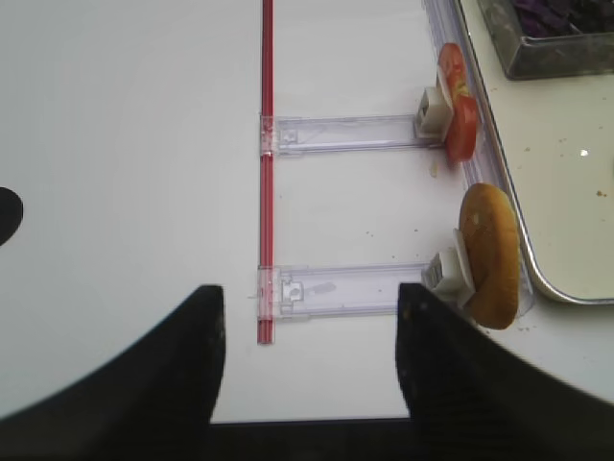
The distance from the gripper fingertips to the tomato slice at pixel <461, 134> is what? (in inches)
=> Approximately 10.2 inches
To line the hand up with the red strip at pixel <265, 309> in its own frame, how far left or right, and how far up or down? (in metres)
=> 0.030 metres left; 0.118 metres down
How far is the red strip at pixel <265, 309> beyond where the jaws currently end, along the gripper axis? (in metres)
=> Approximately 0.180 metres
